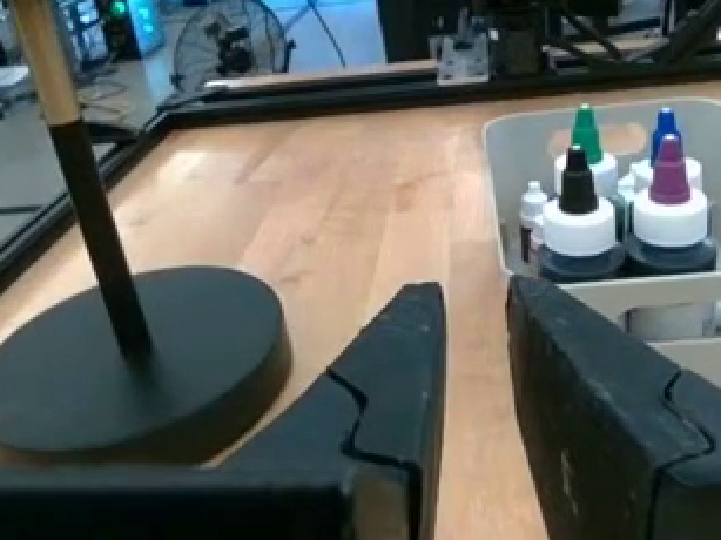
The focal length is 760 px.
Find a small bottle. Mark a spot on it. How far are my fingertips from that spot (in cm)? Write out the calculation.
Where the fingertips would meet: at (468, 298), depth ~ 11.0 cm
Small bottle: at (583, 254), depth ~ 28.8 cm
Ahead = object depth - fingertip depth = 28.8 - 11.0 = 17.8 cm
Right of the fingertips ~ 6.0 cm
Down from the fingertips ~ 1.5 cm
Total distance = sqrt(ahead**2 + right**2 + down**2) = sqrt(17.8**2 + 6.0**2 + 1.5**2) = 18.8 cm
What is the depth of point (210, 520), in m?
0.04
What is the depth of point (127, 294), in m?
0.36
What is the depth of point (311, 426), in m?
0.06
